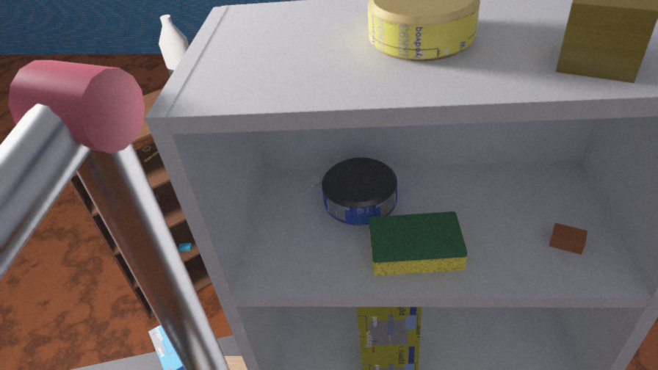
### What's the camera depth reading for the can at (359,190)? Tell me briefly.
The depth is 20.9 inches.

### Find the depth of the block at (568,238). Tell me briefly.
Looks like 18.8 inches.

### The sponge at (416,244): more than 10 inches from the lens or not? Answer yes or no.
yes

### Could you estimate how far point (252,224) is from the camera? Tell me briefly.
The depth is 21.9 inches.

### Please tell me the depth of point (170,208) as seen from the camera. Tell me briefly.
Somewhere near 74.6 inches.

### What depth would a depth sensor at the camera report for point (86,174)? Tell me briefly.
15.8 inches from the camera.

